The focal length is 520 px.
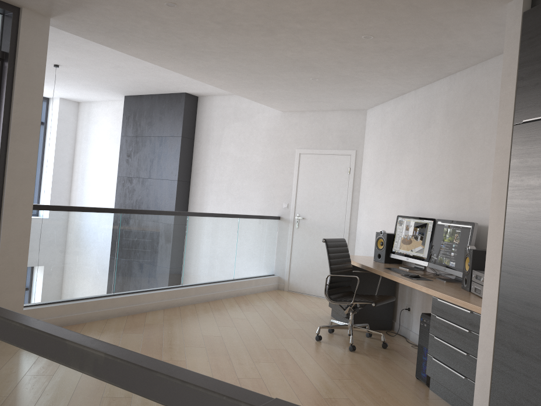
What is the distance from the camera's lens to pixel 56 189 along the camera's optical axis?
34.2ft

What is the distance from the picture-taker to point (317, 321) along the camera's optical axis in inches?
230

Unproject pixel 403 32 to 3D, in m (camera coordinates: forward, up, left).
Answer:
(3.98, 1.32, -1.03)

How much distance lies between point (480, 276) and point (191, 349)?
2.40 m

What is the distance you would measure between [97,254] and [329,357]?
97.0 inches

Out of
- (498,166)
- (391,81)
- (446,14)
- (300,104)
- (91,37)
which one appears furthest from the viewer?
(300,104)

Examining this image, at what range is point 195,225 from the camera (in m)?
6.30

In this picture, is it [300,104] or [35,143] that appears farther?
[300,104]

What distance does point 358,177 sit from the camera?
23.5 feet

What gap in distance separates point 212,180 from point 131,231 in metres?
3.24

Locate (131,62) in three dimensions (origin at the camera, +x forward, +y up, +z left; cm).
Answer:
(691, 188, 186)

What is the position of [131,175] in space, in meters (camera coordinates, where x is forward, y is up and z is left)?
(9.25, 0.50, 2.48)

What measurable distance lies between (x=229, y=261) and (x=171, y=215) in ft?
4.29

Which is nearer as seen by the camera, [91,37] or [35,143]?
[35,143]

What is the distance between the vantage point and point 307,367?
4159 mm

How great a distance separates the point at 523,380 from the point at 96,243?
3900 millimetres

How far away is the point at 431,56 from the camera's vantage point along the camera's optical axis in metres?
4.49

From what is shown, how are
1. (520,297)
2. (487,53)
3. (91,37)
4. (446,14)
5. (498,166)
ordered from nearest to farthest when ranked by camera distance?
(520,297), (498,166), (446,14), (487,53), (91,37)

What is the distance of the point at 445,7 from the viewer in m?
3.42

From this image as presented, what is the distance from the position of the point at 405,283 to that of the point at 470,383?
113 centimetres

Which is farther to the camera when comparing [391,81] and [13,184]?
[391,81]

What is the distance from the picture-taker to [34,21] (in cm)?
432

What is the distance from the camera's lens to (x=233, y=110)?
8453mm
